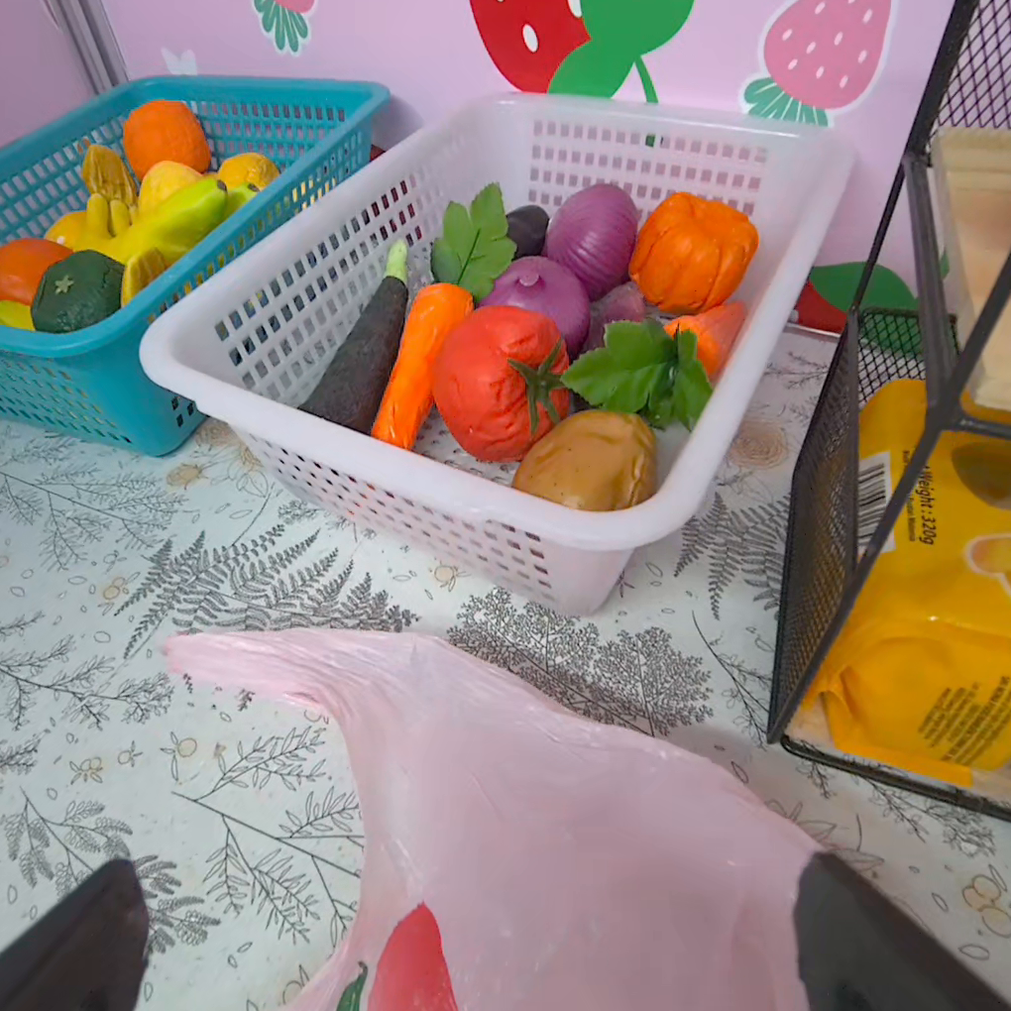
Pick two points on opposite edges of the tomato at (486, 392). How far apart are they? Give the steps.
Physical size ≈ 7.3 cm
Edges: (449, 428), (557, 328)
Apparent size = √((557 − 449)² + (428 − 328)²) = 147 px
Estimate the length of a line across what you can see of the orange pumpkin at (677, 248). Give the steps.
Physical size ≈ 6.8 cm
Edges: (640, 230), (740, 280)
Apparent size = √((740 − 640)² + (280 − 230)²) = 112 px
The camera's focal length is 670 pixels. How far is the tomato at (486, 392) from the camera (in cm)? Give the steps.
Depth = focal length × physical size / apparent size = 670 × 7.3 / 147 = 33.3 cm
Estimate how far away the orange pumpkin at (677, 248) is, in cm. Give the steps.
Depth = focal length × physical size / apparent size = 670 × 6.8 / 112 = 40.7 cm
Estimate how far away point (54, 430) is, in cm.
43.5
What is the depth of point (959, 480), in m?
0.249
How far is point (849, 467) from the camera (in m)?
0.237
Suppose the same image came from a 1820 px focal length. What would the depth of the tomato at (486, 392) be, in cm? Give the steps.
Depth = focal length × physical size / apparent size = 1820 × 7.3 / 147 = 90.4 cm
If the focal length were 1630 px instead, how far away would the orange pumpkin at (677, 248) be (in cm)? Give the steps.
Depth = focal length × physical size / apparent size = 1630 × 6.8 / 112 = 99.0 cm
